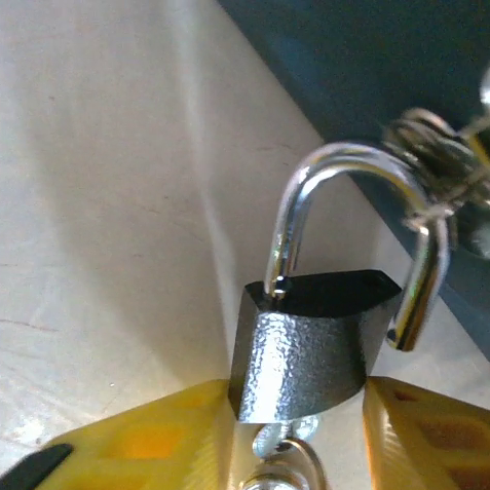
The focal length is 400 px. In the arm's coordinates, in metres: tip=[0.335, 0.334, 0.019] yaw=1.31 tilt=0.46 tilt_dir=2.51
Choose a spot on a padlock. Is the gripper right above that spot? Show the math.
Padlock: at (299, 348)
Going straight down, the gripper lands at: (298, 400)
Error right in the picture ≈ -0.004 m
Error up in the picture ≈ 0.018 m
Picture right, in the arm's axes = (cos(yaw), sin(yaw)) = (cos(1.31), sin(1.31)) = (0.258, 0.966)
Picture up, in the arm's axes = (-sin(yaw), cos(yaw)) = (-0.966, 0.258)
Move = error right * picture right + error up * picture up = -0.004 * (0.258, 0.966) + 0.018 * (-0.966, 0.258) = (-0.018, 0.001) m
Goal = tip + move = (0.335, 0.334) + (-0.018, 0.001) = (0.317, 0.335) m
Distance to move = sqrt((-0.018)^2 + 0.001^2) = 0.018 m
Lined up (within 0.02 m)? 0.018 < 0.02, so yes
